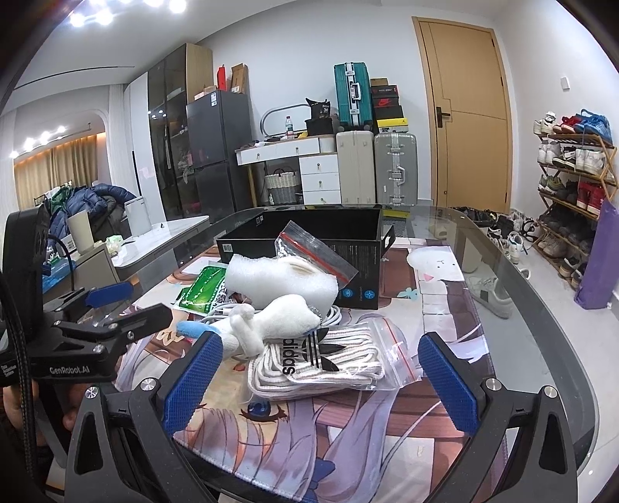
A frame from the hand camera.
**Question:** dist the white foam wrap at [279, 279] to the red-edged zip bag at [313, 252]?
**Answer:** A string stretched from the white foam wrap at [279, 279] to the red-edged zip bag at [313, 252] would measure 47 mm.

**Question:** From the camera, how far is pixel [434, 116]?
**Answer:** Pixel [434, 116] lies at roughly 1966 mm from the camera.

**Question:** Need the closer of pixel [313, 188] and the red-edged zip bag at [313, 252] to the camera.
**Answer:** From the camera's viewpoint, the closer of pixel [313, 188] and the red-edged zip bag at [313, 252] is the red-edged zip bag at [313, 252].

